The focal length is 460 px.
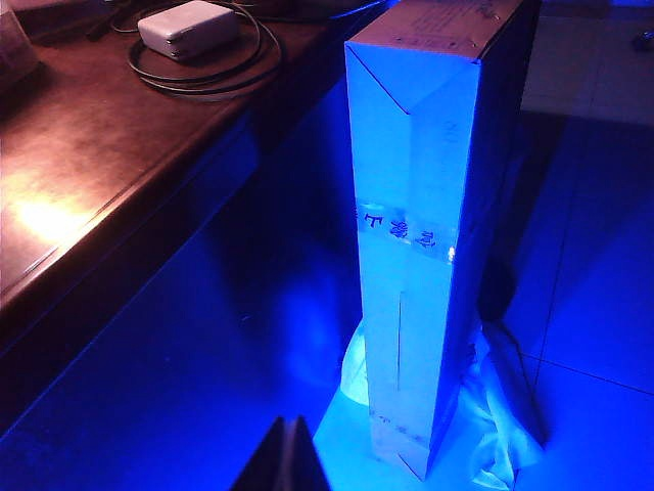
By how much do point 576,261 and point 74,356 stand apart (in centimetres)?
126.1

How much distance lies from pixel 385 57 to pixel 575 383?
90.3 cm

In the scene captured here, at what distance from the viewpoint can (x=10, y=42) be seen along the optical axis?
46.0 centimetres

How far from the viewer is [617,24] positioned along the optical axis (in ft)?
7.783

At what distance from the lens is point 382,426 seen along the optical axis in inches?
31.99

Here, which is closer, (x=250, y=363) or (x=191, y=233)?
(x=191, y=233)

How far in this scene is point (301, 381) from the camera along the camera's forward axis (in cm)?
82.0

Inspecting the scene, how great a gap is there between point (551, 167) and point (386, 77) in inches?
54.24

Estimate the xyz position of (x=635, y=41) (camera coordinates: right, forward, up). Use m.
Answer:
(1.418, 2.177, 0.950)

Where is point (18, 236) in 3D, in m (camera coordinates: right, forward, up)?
(-0.196, 0.292, 0.005)

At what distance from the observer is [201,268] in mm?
483

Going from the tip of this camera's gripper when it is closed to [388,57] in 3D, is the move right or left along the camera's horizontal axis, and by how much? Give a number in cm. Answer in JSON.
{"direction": "right", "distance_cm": 5.3}

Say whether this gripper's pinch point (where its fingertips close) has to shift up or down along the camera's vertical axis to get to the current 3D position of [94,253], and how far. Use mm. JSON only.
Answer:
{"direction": "up", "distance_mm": 32}

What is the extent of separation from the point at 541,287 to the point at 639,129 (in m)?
0.912

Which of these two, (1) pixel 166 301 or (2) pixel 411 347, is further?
(2) pixel 411 347

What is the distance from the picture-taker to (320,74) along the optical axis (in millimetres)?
480

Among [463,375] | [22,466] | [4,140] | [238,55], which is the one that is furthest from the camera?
[463,375]

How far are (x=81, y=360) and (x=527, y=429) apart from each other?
804 mm

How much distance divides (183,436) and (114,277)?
0.990ft

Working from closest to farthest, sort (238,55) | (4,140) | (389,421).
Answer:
(4,140)
(238,55)
(389,421)

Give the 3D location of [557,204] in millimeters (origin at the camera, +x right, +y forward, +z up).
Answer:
(686, 1426, 122)

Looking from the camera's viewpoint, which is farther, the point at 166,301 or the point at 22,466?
the point at 166,301

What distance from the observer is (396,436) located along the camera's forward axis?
80.9 cm

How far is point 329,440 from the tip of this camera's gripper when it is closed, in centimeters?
91.9

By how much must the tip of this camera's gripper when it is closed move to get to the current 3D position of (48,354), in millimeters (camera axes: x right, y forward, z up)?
(-155, 173, -26)

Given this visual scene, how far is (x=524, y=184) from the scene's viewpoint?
59.36 inches

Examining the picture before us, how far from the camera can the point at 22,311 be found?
9.95 inches
